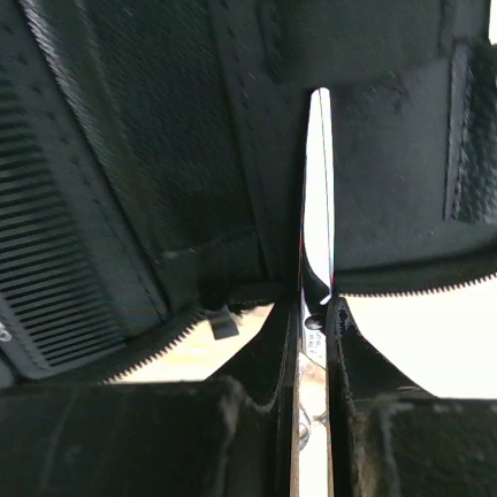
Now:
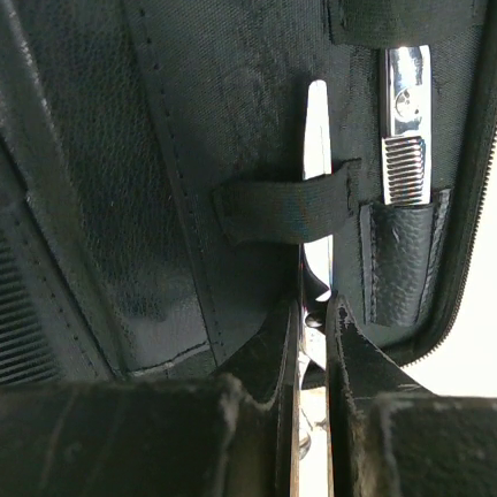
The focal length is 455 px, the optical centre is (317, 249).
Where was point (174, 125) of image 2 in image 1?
out of view
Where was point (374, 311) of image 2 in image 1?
[457, 202]
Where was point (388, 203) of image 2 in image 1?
[494, 42]
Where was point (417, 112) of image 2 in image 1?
out of view
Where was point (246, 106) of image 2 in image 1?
out of view
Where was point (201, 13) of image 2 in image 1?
out of view
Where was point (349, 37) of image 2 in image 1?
out of view
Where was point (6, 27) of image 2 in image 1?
out of view
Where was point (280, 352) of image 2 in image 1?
on the gripper
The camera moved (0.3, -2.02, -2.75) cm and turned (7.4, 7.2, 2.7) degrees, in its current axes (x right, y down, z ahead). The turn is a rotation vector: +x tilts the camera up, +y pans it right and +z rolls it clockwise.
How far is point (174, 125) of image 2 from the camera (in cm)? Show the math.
Same point in image 1: out of view, so can't triangulate
Estimated depth ≈ 10.4 cm
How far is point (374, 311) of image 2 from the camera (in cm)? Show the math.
Same point in image 1: (457, 202)
Lens distortion: small
Corrected for the turn = (457, 202) rotated by (-7.4, -7.2, -2.7) degrees = (395, 257)
Disparity in y = 257 - 311 = -54 px
Pixels from centre = 257 - 249 = 8 px
Depth = (focal length · move down - pixels from centre · move ahead) / disparity = (455 · (-2.02) - 8 · (-2.75)) / (-54) = (-919.1 - (-22)) / (-54) = -897.1 / (-54) = 16.6 cm
